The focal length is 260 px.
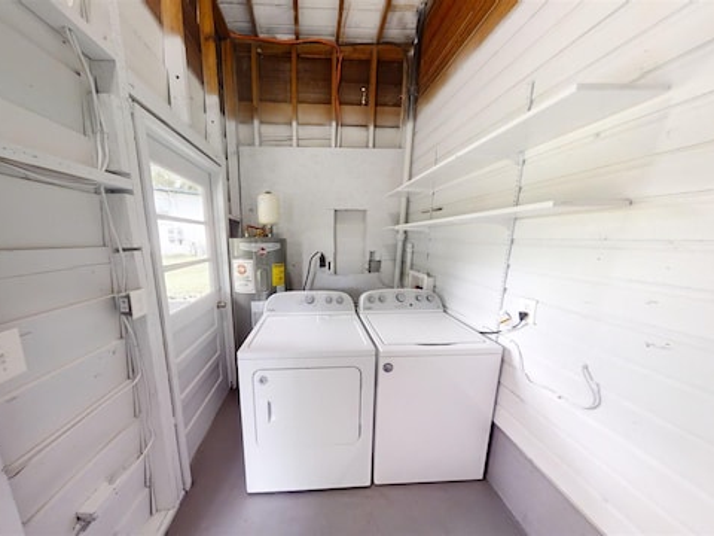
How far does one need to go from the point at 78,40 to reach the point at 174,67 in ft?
2.61

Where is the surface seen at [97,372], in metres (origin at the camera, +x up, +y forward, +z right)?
(-0.42, 0.88, -1.07)

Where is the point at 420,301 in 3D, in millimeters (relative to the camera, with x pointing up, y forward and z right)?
(-278, 2239, 461)

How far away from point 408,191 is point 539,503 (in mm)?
2211

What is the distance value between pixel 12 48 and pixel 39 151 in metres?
0.30

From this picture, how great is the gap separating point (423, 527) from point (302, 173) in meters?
2.95

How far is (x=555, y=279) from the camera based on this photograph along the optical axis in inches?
52.8

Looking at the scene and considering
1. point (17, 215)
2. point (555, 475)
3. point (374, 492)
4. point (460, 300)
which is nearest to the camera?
point (17, 215)

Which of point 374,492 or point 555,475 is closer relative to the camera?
point 555,475

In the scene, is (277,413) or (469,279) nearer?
(277,413)

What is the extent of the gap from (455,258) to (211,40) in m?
2.64

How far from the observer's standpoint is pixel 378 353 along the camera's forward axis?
1.49 meters

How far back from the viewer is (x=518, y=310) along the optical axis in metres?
1.55

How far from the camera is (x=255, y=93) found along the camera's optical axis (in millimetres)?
2557

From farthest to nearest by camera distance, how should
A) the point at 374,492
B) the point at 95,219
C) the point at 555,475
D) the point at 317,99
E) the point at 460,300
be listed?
the point at 317,99 > the point at 460,300 > the point at 374,492 > the point at 555,475 > the point at 95,219

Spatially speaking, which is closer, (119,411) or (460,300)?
(119,411)

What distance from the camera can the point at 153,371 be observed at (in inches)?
44.4

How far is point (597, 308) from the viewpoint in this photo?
46.0 inches

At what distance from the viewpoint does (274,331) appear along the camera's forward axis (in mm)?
1612

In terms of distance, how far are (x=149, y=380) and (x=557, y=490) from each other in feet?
6.59

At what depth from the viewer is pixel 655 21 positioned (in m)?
0.99

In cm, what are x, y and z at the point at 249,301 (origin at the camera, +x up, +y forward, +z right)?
(-32, 229, -108)

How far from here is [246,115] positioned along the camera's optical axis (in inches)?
102
